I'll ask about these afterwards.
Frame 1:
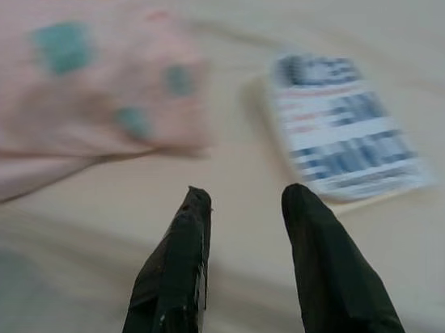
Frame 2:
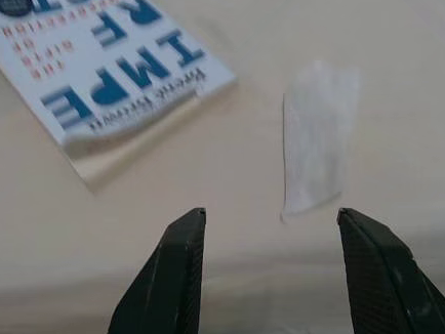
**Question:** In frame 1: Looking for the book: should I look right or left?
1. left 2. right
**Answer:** 2.

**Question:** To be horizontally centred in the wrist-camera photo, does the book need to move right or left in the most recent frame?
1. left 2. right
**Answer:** 2.

